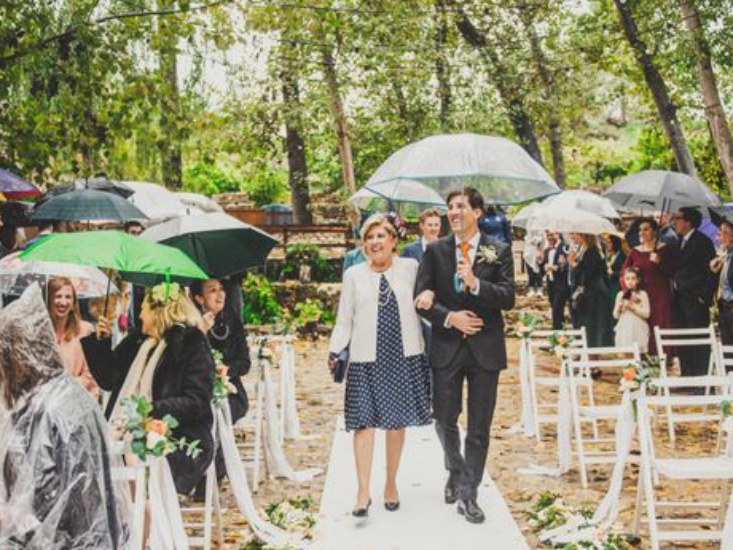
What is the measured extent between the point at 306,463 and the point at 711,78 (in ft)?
34.6

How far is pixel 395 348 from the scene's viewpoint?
5.98 m

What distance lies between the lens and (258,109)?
22148 millimetres

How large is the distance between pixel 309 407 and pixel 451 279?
16.5ft

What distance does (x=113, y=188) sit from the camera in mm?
10387

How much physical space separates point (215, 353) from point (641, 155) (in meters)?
34.7

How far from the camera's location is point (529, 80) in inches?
812

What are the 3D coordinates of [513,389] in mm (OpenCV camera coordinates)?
(1907, 1484, 11798)

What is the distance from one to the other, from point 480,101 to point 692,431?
13268mm

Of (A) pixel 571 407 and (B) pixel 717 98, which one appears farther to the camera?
(B) pixel 717 98

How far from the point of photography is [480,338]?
590 centimetres

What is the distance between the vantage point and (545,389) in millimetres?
11918

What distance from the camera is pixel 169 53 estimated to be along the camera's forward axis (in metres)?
9.52

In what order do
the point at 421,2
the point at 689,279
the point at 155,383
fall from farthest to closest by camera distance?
the point at 421,2 → the point at 689,279 → the point at 155,383

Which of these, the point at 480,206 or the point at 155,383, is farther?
the point at 480,206

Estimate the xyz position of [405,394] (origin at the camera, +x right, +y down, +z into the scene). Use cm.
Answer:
(25, 78, 593)

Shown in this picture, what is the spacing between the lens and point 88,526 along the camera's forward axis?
10.8 feet

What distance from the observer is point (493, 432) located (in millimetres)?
9142

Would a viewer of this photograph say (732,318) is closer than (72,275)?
No

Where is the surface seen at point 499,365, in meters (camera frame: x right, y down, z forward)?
(0.86, 0.59, 5.90)

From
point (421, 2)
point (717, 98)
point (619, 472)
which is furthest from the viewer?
point (421, 2)

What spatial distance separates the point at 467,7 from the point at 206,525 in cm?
1752

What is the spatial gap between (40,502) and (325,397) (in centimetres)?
804
